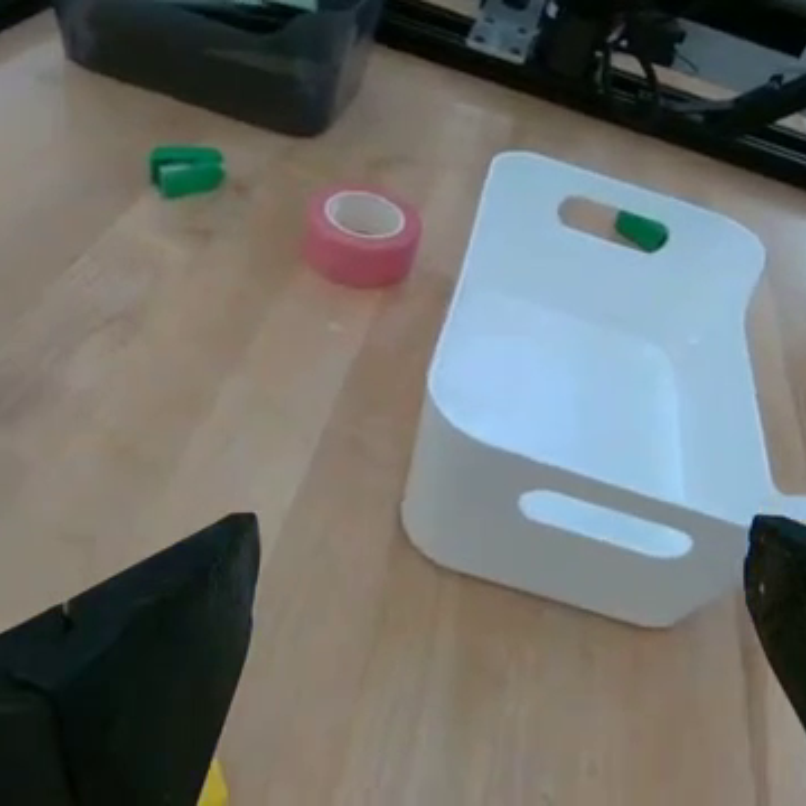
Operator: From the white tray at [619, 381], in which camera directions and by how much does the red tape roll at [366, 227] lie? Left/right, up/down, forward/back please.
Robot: 13.3 centimeters left; 8.5 centimeters up; 1.7 centimeters forward
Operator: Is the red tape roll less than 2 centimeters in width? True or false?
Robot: false
